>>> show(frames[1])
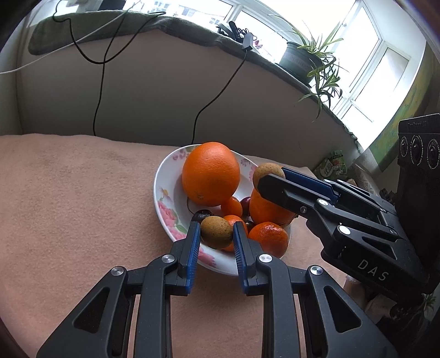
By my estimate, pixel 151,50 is 22.2 cm from the camera.
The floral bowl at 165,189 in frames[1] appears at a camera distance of 16.8 cm.
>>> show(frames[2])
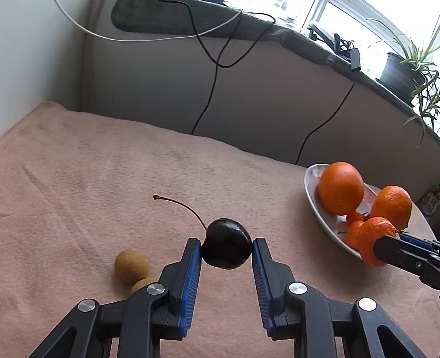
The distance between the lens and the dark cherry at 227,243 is 11.3 cm.
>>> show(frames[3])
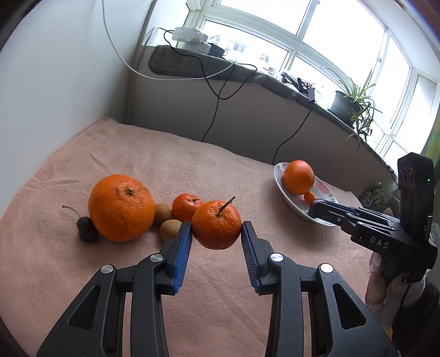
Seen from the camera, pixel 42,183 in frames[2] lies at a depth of 18.3 cm.
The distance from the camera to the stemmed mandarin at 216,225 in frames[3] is 10.7 cm.
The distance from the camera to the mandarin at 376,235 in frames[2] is 14.1 cm.
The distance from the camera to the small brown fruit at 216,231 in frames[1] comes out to 11.9 cm.
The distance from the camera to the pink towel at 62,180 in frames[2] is 19.7 cm.
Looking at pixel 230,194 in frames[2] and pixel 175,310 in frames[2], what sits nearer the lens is pixel 175,310 in frames[2].
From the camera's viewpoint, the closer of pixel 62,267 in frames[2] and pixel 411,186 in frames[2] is pixel 62,267 in frames[2].
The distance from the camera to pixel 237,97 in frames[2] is 42.4 cm.
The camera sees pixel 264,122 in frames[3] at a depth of 46.6 cm.
